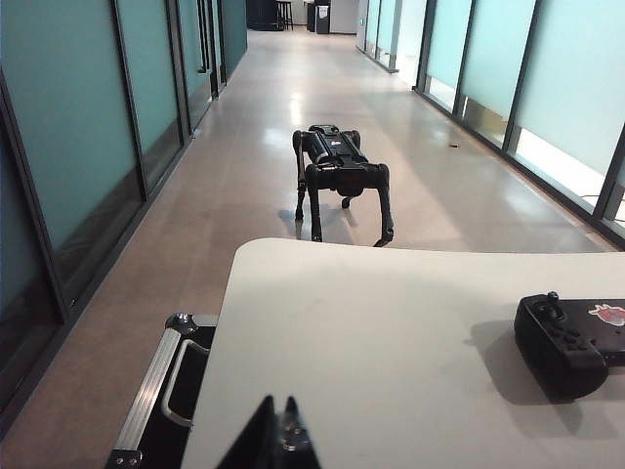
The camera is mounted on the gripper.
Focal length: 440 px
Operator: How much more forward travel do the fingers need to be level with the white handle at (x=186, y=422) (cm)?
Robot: 18.6 cm
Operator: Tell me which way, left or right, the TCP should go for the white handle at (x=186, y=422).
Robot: left
